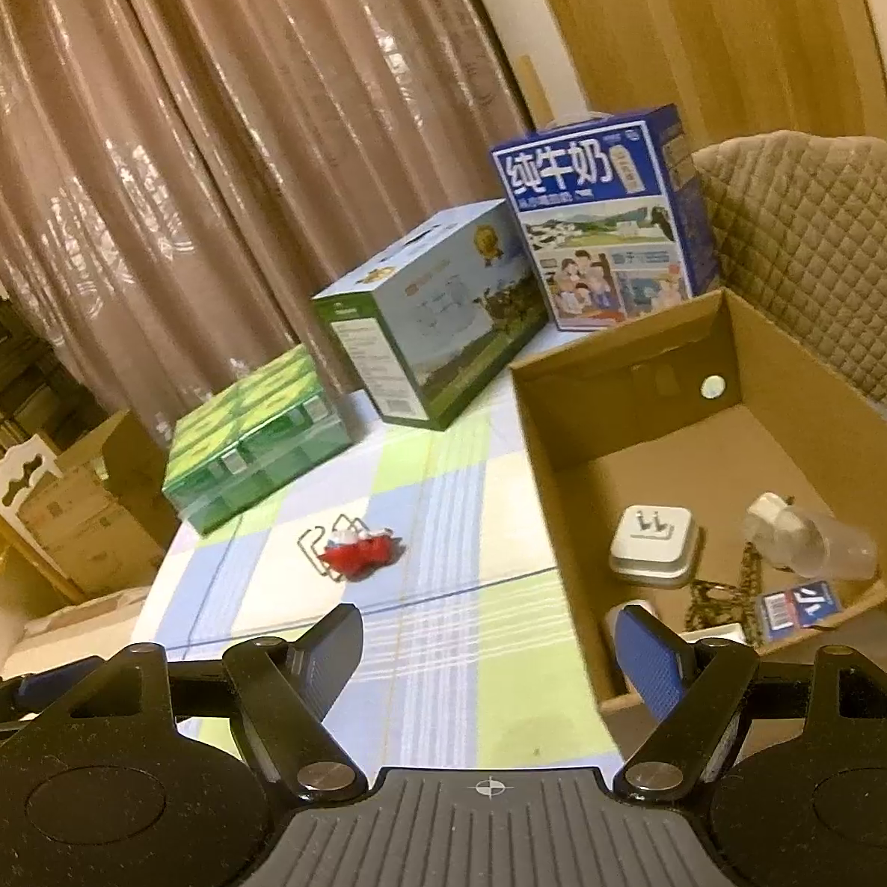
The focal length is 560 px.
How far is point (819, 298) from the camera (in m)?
0.699
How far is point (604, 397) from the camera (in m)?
0.504
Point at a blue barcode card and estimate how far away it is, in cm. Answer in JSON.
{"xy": [798, 607], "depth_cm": 31.3}
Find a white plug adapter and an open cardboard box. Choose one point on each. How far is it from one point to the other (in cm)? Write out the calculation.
White plug adapter: at (656, 544), depth ≈ 40.5 cm
Open cardboard box: at (559, 428), depth ≈ 52.1 cm
Gap across the image ≈ 11.4 cm
Depth gap = 52.1 - 40.5 = 11.6 cm
Straight-line distance = sqrt(gap across the image^2 + depth gap^2) = sqrt(11.4^2 + 11.6^2) = 16.3 cm
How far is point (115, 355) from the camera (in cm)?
163.4
